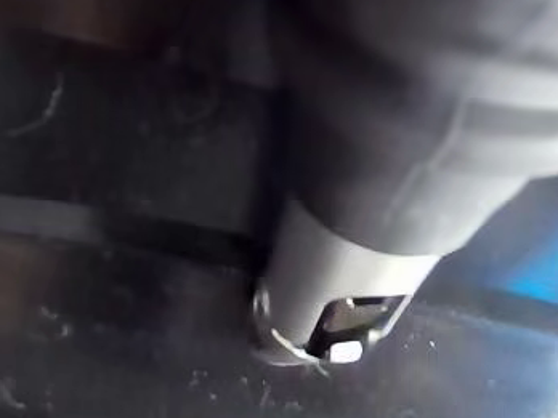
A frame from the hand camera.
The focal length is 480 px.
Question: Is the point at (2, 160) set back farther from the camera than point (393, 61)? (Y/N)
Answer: Y

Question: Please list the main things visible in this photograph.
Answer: Grey cylindrical device, dark scuffed surface, blue patch

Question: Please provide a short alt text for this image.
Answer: A blurry close-up shows a grey cylindrical device with an opening near its tip against a dark, scuffed surface.

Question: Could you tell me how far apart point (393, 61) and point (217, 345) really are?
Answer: about 9.6cm

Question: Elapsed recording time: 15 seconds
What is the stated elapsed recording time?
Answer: The stated elapsed recording time is 15 seconds.

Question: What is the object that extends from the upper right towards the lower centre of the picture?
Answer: It is a grey, roughly cylindrical device with a lighter end section that has a dark opening in it.

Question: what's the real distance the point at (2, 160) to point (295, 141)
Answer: about 8.0cm

